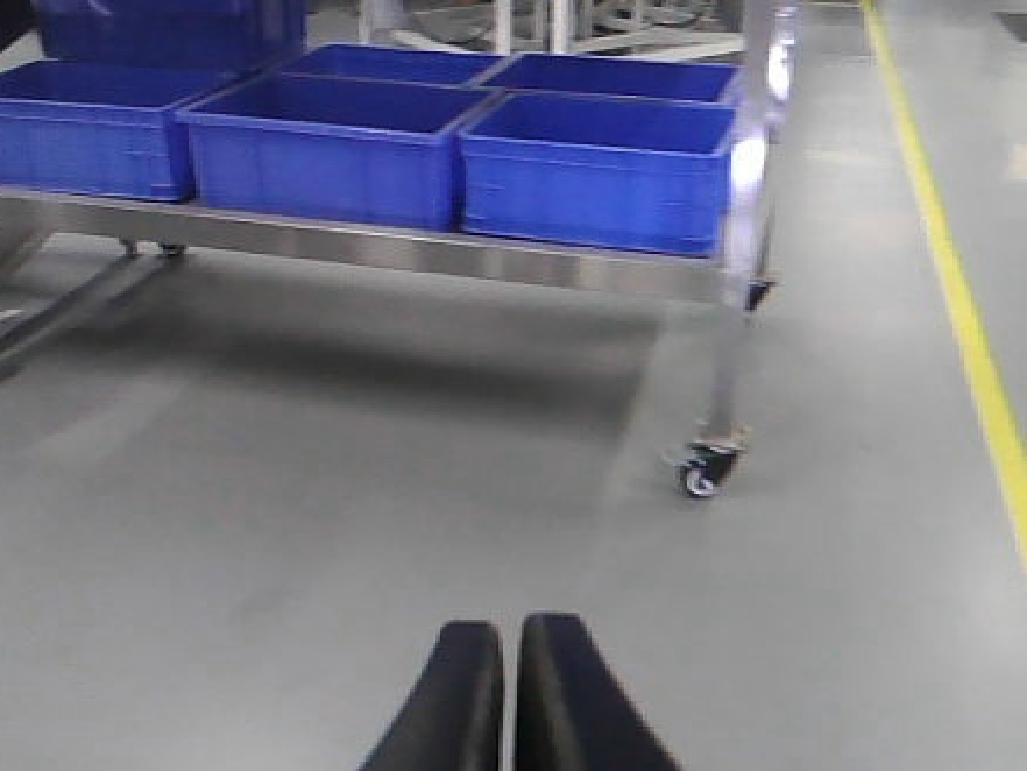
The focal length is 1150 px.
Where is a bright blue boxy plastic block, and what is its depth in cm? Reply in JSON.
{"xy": [613, 173], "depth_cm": 173.2}
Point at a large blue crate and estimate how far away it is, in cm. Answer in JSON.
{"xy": [359, 150], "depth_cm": 178.4}
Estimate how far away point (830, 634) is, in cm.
156.2
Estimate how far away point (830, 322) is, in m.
2.471
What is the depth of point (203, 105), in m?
1.912
